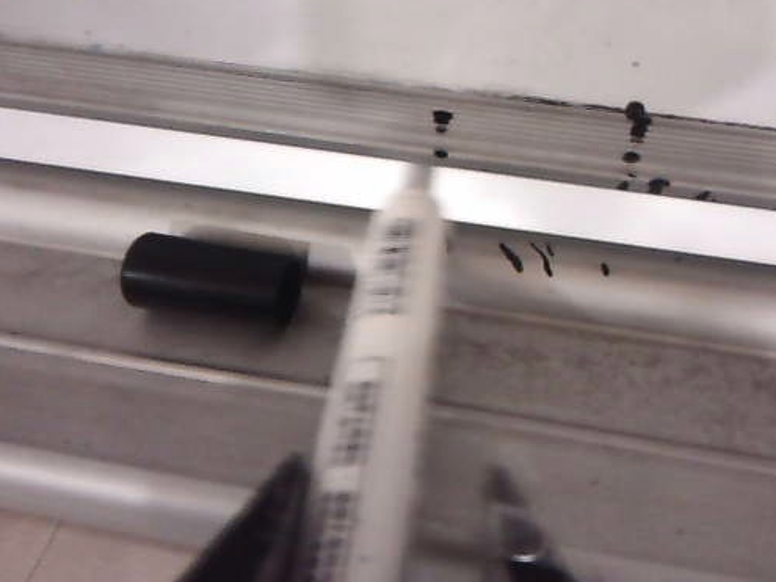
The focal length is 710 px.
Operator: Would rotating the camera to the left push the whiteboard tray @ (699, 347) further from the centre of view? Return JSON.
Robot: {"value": "yes"}
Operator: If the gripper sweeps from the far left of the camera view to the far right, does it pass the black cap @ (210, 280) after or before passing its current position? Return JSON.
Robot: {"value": "before"}
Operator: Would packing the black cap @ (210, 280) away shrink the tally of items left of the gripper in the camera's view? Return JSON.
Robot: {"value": "yes"}
